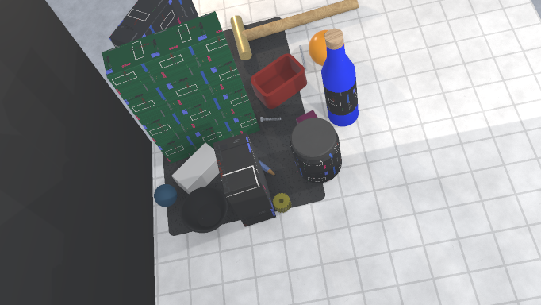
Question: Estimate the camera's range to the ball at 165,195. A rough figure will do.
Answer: About 1002 mm.

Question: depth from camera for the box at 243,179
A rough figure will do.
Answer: About 863 mm.

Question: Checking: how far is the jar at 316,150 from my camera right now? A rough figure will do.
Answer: About 916 mm.

